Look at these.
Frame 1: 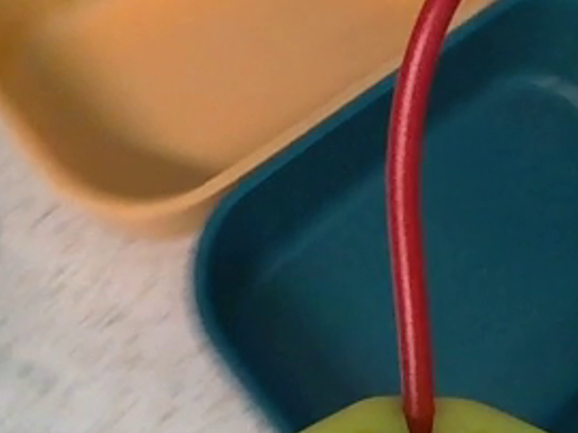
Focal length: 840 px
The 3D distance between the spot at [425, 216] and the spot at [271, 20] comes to 134 millimeters.
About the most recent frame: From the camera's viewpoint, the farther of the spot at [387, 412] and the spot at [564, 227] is the spot at [564, 227].
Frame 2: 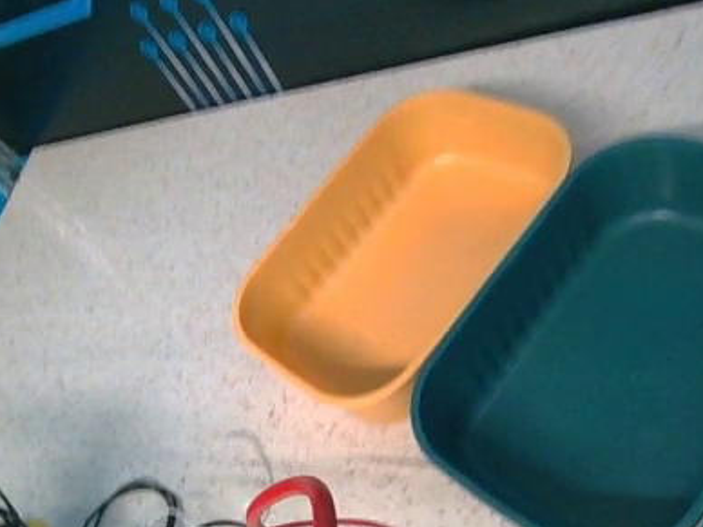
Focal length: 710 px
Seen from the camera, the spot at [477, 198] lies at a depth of 553 millimeters.
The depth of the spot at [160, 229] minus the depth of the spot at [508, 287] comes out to 262 millimeters.
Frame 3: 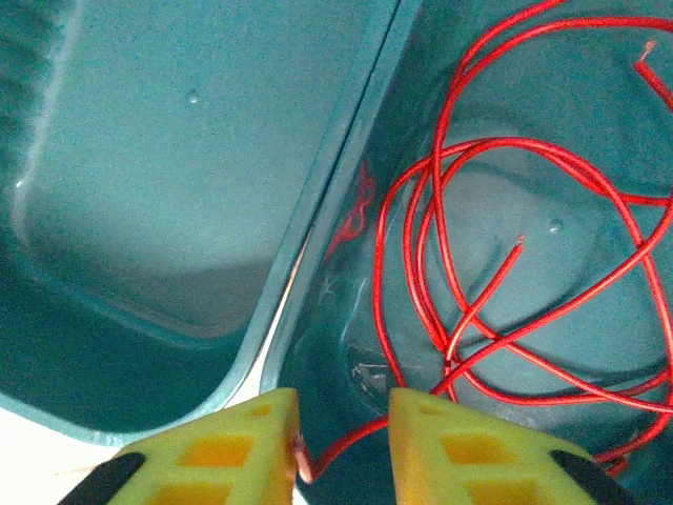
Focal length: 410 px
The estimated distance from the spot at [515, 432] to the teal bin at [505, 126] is 135 millimeters.
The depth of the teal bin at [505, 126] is 168 millimeters.
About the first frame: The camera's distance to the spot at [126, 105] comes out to 421 millimeters.
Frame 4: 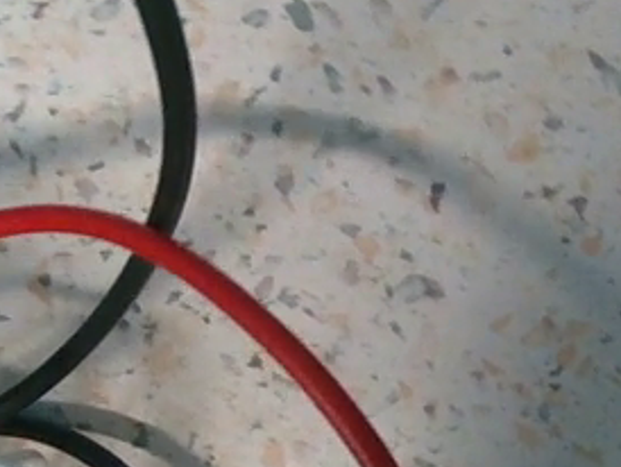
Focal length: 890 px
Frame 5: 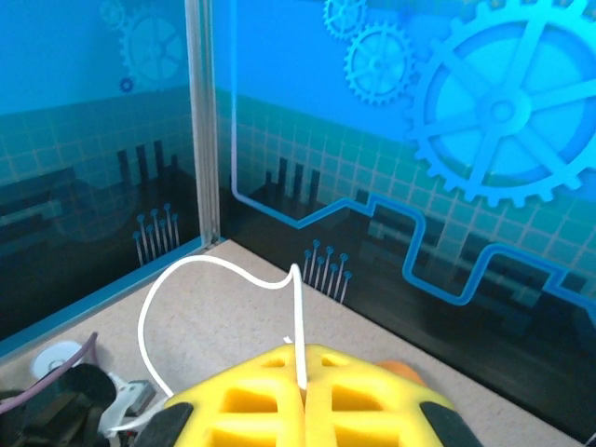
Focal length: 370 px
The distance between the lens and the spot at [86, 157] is 689 millimeters.
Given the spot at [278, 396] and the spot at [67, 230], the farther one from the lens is the spot at [67, 230].
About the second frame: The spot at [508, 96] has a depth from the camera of 605 millimeters.
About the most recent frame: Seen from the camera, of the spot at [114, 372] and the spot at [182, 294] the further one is the spot at [182, 294].
